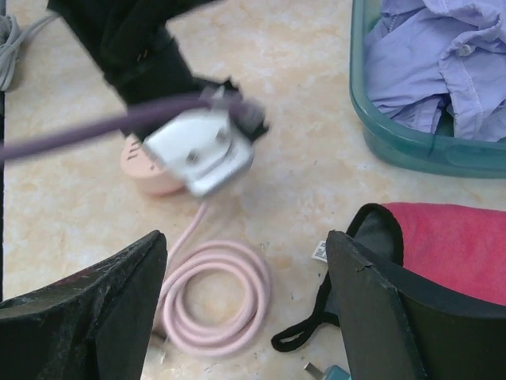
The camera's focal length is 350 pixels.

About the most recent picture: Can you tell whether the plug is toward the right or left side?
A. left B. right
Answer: A. left
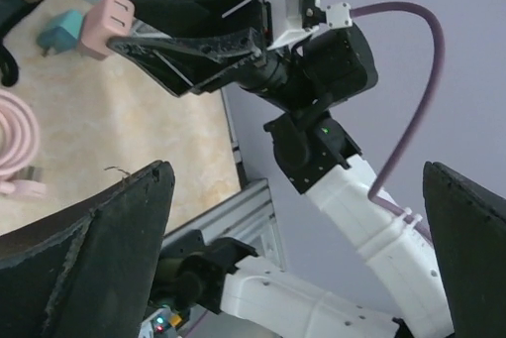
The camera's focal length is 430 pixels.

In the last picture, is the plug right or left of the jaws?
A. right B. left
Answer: B. left
